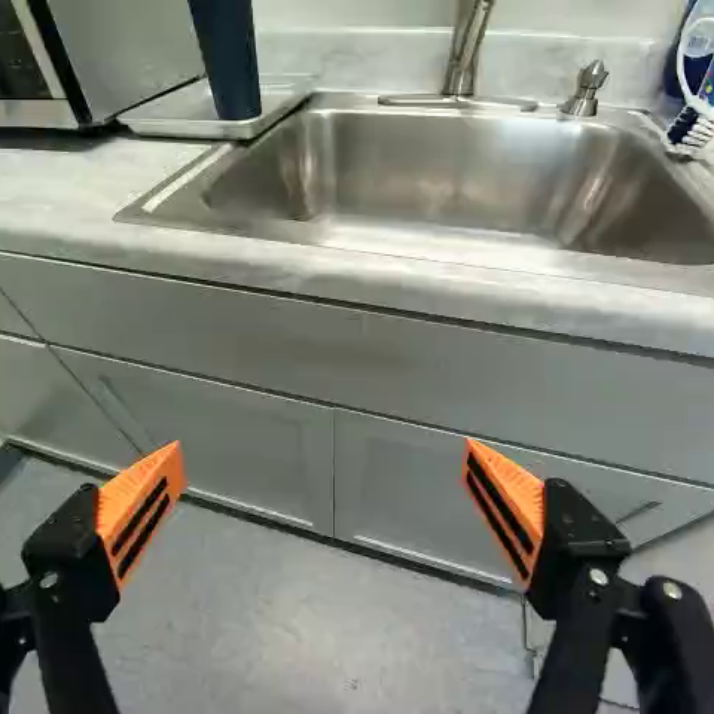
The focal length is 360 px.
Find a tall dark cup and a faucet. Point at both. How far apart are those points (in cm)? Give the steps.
Tall dark cup: pixel (222, 21), depth ≈ 46.7 cm
Faucet: pixel (460, 100), depth ≈ 58.3 cm
Gap across the image ≈ 36.3 cm
Depth gap = 58.3 - 46.7 = 11.6 cm
Straight-line distance = sqrt(gap across the image^2 + depth gap^2) = sqrt(36.3^2 + 11.6^2) = 38.1 cm
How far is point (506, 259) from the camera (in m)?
0.290
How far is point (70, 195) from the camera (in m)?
0.415
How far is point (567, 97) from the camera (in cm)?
61.3
